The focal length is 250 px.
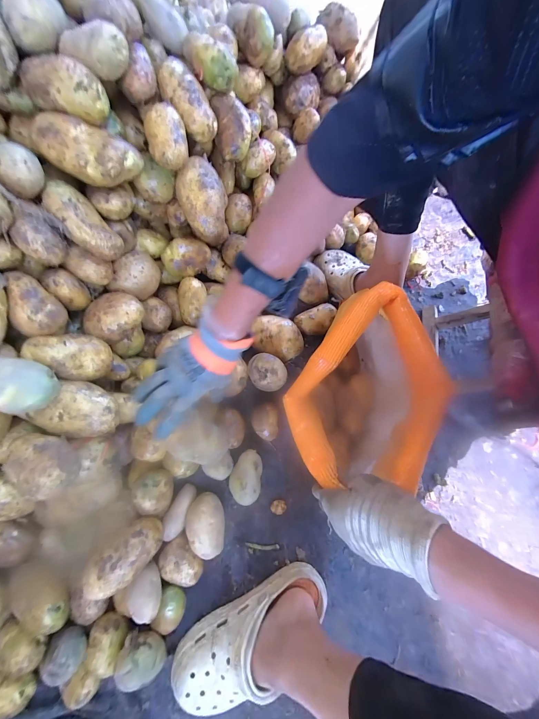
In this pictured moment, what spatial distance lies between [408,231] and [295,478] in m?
0.501

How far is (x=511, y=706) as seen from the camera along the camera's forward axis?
0.377 m

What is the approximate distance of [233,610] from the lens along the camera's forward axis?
1.336 ft

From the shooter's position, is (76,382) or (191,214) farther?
(191,214)

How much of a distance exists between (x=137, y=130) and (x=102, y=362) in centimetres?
42.4

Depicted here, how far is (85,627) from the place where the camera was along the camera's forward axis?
1.260ft

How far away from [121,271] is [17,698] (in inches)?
26.72

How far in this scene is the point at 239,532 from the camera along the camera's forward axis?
1.534ft

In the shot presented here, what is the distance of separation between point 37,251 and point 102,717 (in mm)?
702

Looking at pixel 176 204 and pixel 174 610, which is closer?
pixel 174 610

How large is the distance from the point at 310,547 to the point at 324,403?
263 millimetres

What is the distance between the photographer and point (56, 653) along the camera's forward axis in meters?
0.347

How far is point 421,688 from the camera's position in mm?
248

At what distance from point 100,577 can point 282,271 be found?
0.481 metres

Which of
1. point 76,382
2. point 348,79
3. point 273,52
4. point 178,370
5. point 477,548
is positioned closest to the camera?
point 477,548

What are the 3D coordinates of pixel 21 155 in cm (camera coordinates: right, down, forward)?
(-31.3, -25.6, 31.3)

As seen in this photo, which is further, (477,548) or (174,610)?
(174,610)

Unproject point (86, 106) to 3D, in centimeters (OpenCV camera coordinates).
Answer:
(-25.0, -34.6, 34.0)

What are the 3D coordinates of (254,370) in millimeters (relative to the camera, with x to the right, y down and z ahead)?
(-29, 22, 472)

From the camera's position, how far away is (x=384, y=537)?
221 millimetres

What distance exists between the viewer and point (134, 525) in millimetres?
400

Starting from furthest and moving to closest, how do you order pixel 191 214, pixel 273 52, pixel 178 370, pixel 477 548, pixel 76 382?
pixel 273 52 > pixel 191 214 > pixel 76 382 > pixel 178 370 > pixel 477 548

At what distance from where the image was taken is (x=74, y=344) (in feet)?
1.206
